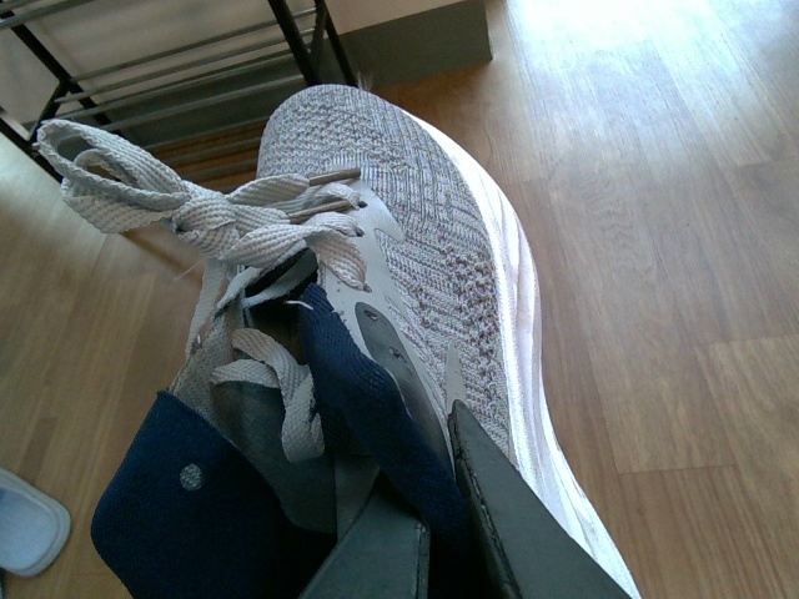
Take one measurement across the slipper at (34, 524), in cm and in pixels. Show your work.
True size ≈ 11.1 cm
Edge pixels: (34, 489), (34, 574)
Size in the image = 574 - 489 = 85 px
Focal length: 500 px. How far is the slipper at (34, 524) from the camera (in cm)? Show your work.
Distance = focal length × true size / size in the image = 500 × 11.1 / 85 = 65.3 cm
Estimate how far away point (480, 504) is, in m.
0.069
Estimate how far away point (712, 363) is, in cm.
55.2
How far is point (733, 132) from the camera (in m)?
0.712
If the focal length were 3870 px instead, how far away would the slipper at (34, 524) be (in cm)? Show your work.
Distance = focal length × true size / size in the image = 3870 × 11.1 / 85 = 505.4 cm
